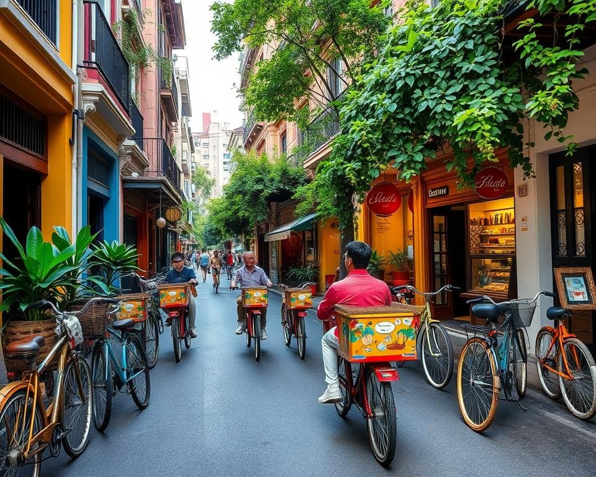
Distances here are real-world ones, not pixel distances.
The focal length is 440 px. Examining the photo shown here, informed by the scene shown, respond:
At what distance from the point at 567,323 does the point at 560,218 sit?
5.24 feet

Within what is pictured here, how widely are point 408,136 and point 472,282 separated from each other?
5192mm

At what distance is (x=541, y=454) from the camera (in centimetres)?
365

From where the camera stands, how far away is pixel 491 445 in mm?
3814

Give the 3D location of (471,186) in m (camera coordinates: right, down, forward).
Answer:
(2.37, -0.72, 6.03)

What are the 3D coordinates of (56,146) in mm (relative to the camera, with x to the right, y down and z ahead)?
(-4058, -1551, 7414)

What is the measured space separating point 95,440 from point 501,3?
20.5ft

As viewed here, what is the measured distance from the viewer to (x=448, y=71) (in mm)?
5305

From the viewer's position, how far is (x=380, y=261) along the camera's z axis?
1301 centimetres

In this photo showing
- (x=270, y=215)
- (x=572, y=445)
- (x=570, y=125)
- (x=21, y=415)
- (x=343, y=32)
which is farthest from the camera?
(x=270, y=215)

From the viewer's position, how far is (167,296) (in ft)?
23.1

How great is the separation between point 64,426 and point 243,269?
474 centimetres

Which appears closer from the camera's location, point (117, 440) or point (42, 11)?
point (117, 440)

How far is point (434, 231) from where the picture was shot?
10.9 meters

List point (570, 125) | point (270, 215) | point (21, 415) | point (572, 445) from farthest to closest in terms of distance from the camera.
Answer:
point (270, 215)
point (570, 125)
point (572, 445)
point (21, 415)

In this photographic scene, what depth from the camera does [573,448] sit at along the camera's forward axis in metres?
3.75

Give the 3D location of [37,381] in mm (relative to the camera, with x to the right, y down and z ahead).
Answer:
(-1780, 974, 3012)

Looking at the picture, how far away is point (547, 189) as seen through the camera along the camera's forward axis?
22.8ft

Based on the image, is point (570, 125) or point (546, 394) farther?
point (570, 125)

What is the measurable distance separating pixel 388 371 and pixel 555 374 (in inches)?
110

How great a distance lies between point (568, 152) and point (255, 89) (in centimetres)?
768

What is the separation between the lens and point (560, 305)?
5.28 meters

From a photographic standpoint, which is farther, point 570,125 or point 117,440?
point 570,125
